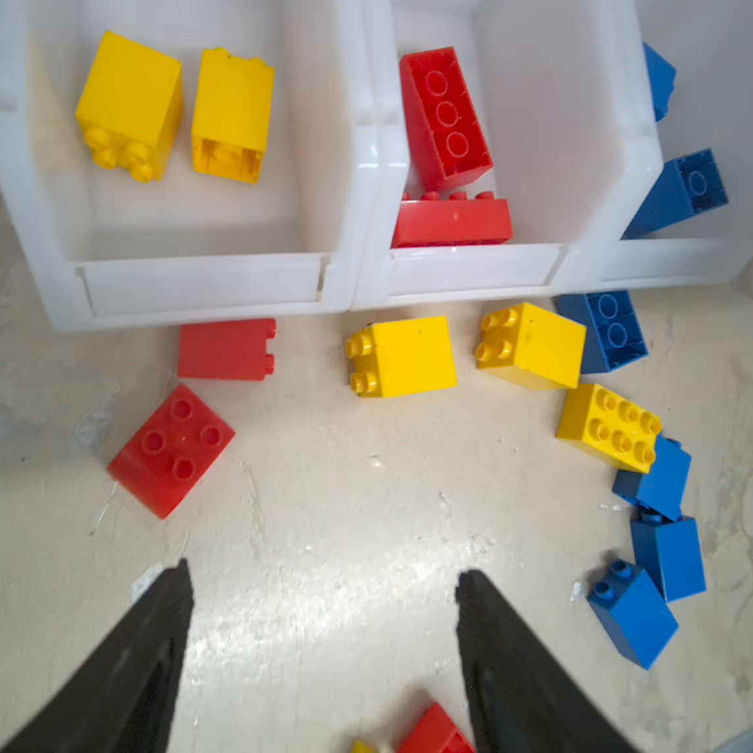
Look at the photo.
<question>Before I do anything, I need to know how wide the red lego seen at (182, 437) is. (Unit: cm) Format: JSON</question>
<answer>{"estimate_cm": 3.1}</answer>
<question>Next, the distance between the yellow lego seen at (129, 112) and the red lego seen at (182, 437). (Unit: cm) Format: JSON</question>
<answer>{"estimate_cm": 12.5}</answer>
